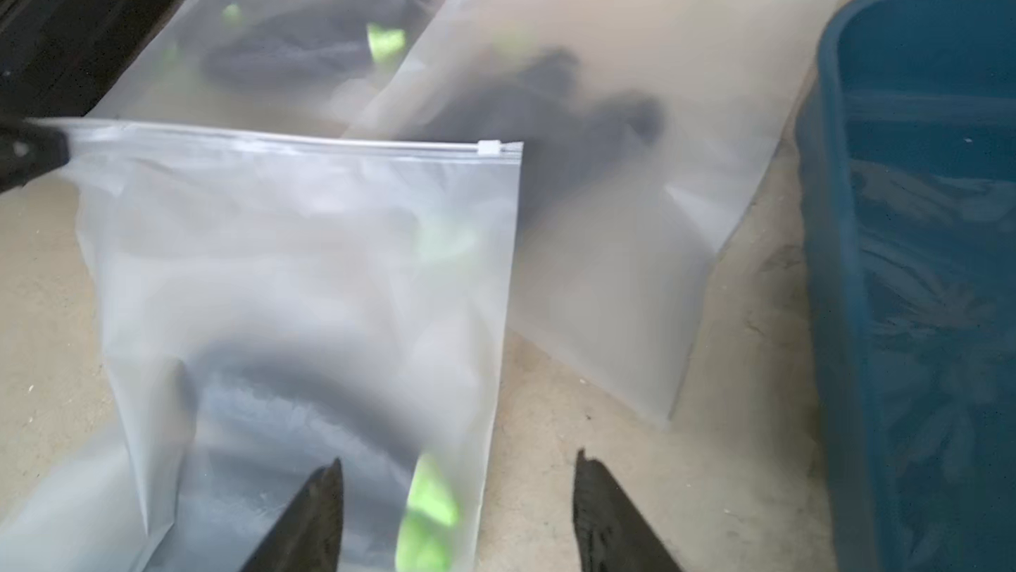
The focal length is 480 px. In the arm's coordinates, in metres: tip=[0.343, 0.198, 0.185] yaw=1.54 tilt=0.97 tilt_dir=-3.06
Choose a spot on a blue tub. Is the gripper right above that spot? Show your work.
Blue tub: at (965, 120)
Where the gripper would land: (507, 496)
Error right in the picture ~ 0.281 m
Error up in the picture ~ 0.187 m
Picture right, in the arm's axes = (cos(yaw), sin(yaw)) = (cos(1.54), sin(1.54)) = (0.031, 1.000)
Picture up, in the arm's axes = (-sin(yaw), cos(yaw)) = (-1.000, 0.031)
Move = error right * picture right + error up * picture up = 0.281 * (0.031, 1.000) + 0.187 * (-1.000, 0.031) = (-0.178, 0.287) m
Goal = tip + move = (0.343, 0.198) + (-0.178, 0.287) = (0.165, 0.485) m
Distance to move = sqrt((-0.178)**2 + 0.287**2) = 0.338 m
Lined up (within 0.02 m)? 0.338 >= 0.02, so no
